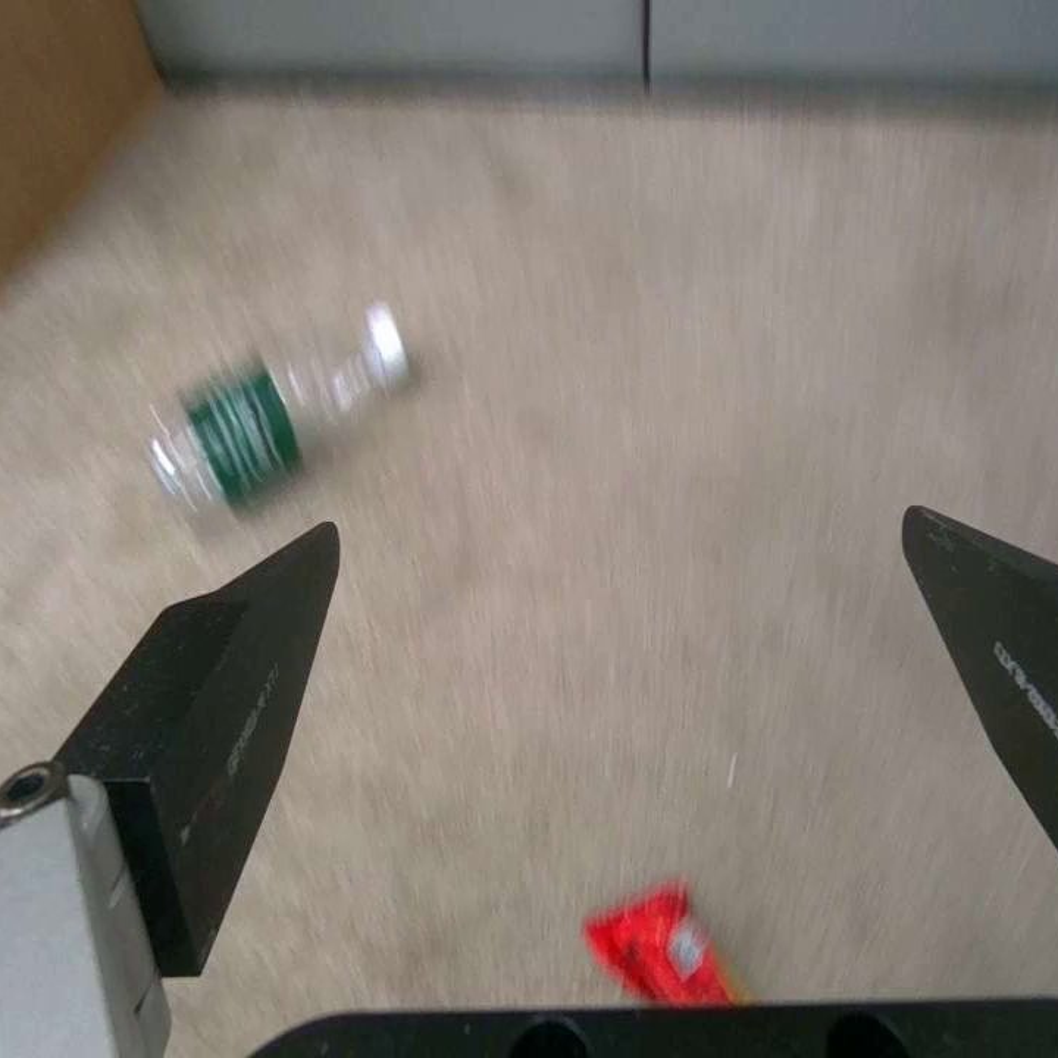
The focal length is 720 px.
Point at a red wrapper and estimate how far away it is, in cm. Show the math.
Pixel: (659, 949)
Endpoints: (618, 980), (708, 937)
Size in pixels = √((708 − 618)² + (980 − 937)²) = 100 px
Physical size ≈ 4.5 cm
Distance = focal length × physical size ÷ size in pixels = 720 × 4.5 ÷ 100 = 32.4 cm
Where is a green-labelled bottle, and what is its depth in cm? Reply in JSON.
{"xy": [253, 434], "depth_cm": 45.7}
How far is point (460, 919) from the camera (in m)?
0.343
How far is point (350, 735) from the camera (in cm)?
39.4
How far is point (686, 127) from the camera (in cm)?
69.9
